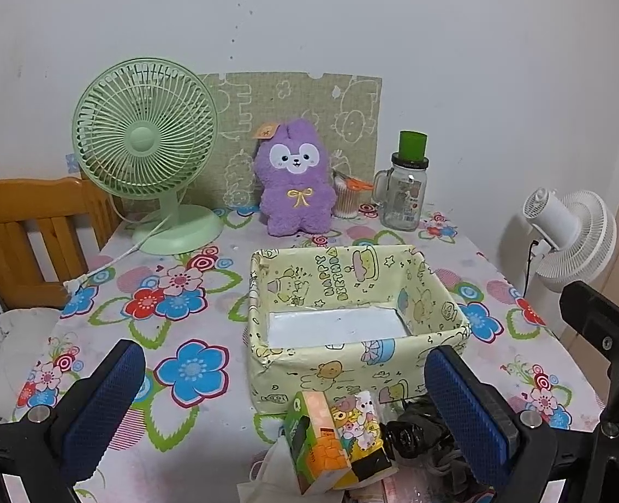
Guess how far point 225,134 is from the lens. Use cm. Roughly is fine. Digits only. Answer: 62
Estimate depth: the purple plush at 295,187. Use cm. Roughly is fine. Digits only. Answer: 58
How far off is the purple plush at 295,187 from the yellow cartoon-print box at 356,365 in cm? Roughly is fine. Digits only. Answer: 38
Estimate the camera's range to the green desk fan at 149,154. Use cm. Roughly is fine. Digits only. Answer: 40
Tell me the distance from the viewpoint to the yellow cartoon-print box at 356,365. Use cm. Roughly is fine. Digits only. Answer: 26
how about point 226,118, is it farther than 30 cm from the camera Answer: yes
